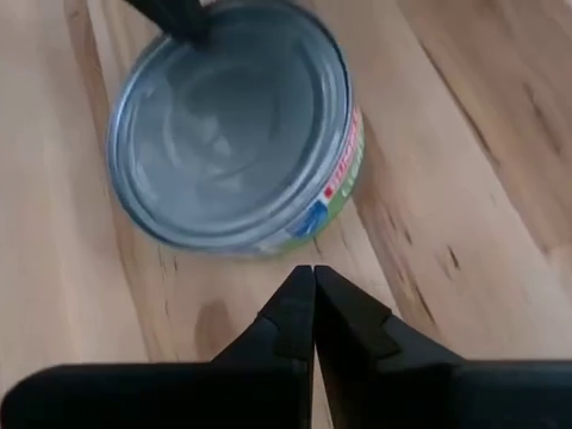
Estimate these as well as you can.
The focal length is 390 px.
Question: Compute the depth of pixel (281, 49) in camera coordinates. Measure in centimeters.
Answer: 11.6 cm

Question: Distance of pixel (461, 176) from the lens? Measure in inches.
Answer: 4.9 in

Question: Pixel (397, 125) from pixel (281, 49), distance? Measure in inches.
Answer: 1.9 in

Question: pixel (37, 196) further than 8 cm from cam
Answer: Yes

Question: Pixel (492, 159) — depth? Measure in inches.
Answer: 4.8 in

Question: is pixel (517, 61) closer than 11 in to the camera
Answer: Yes

